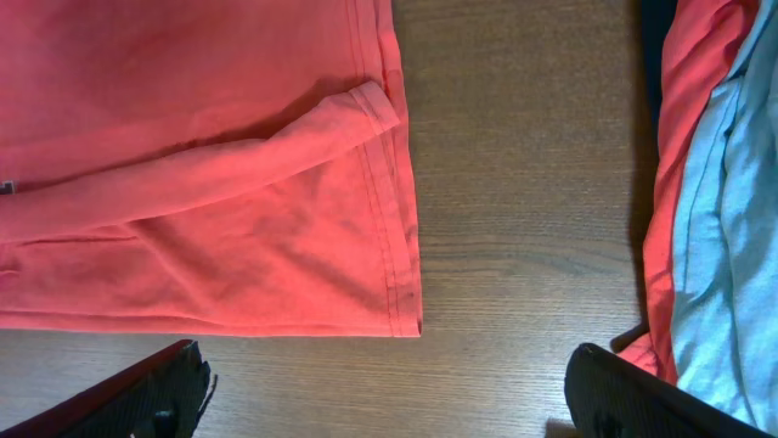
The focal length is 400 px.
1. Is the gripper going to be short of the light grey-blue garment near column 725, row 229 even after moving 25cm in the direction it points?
No
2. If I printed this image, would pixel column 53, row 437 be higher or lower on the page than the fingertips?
Lower
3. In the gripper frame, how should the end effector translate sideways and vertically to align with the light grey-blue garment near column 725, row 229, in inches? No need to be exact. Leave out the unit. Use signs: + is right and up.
[+7, -1]
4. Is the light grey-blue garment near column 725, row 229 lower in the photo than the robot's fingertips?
No
